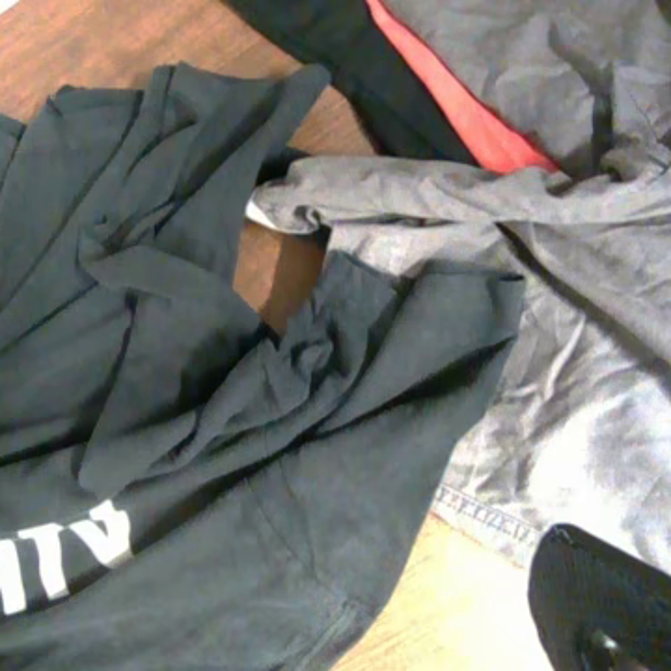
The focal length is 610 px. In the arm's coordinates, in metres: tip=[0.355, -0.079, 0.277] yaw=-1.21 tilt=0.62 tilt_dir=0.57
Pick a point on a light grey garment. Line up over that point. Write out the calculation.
Light grey garment: pixel (668, 280)
Spot straight below the gripper: (320, 473)
Offset right in the picture ≈ 0.184 m
Offset up in the picture ≈ 0.102 m
Picture right, in the arm's axes = (cos(yaw), sin(yaw)) = (cos(-1.21), sin(-1.21)) = (0.353, -0.936)
Picture up, in the arm's axes = (-sin(yaw), cos(yaw)) = (0.936, 0.353)
Move = offset right × picture right + offset up × picture up = 0.184 × (0.353, -0.936) + 0.102 × (0.936, 0.353) = (0.160, -0.136) m
New position = tip + move = (0.355, -0.079) + (0.160, -0.136) = (0.515, -0.215) m
Distance to move = √(0.160² + (-0.136)²) = 0.210 m
Lined up before the move (within 0.02 m)? 0.210 ≥ 0.02, so no
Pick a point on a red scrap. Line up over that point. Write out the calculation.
Red scrap: pixel (453, 103)
Spot straight below the gripper: (320, 473)
Offset right in the picture ≈ 0.089 m
Offset up in the picture ≈ 0.233 m
Picture right, in the arm's axes = (cos(yaw), sin(yaw)) = (cos(-1.21), sin(-1.21)) = (0.353, -0.936)
Picture up, in the arm's axes = (-sin(yaw), cos(yaw)) = (0.936, 0.353)
Move = offset right × picture right + offset up × picture up = 0.089 × (0.353, -0.936) + 0.233 × (0.936, 0.353) = (0.250, -0.001) m
New position = tip + move = (0.355, -0.079) + (0.250, -0.001) = (0.605, -0.080) m
Distance to move = √(0.250² + (-0.001)²) = 0.250 m
Lined up before the move (within 0.02 m)? 0.250 ≥ 0.02, so no
